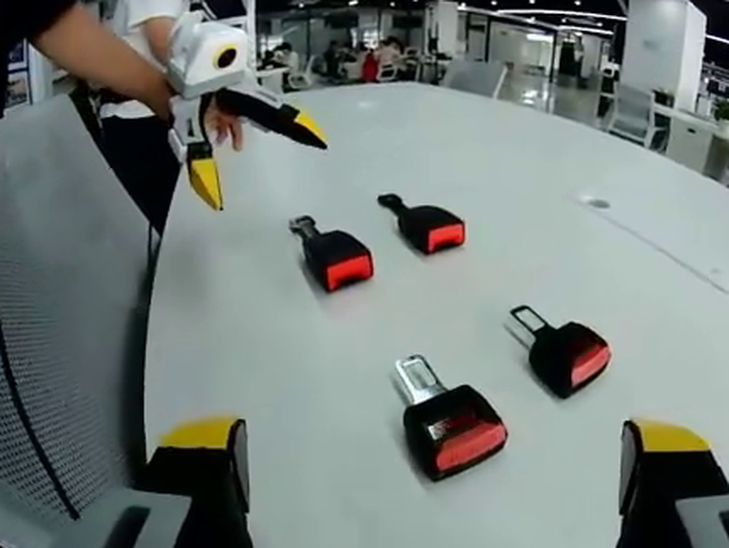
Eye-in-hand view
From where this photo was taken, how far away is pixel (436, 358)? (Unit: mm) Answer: 258
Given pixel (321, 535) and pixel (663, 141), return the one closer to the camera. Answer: pixel (321, 535)
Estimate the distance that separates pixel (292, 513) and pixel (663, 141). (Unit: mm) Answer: 3595
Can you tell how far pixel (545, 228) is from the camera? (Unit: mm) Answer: 411
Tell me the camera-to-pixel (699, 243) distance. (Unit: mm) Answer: 367
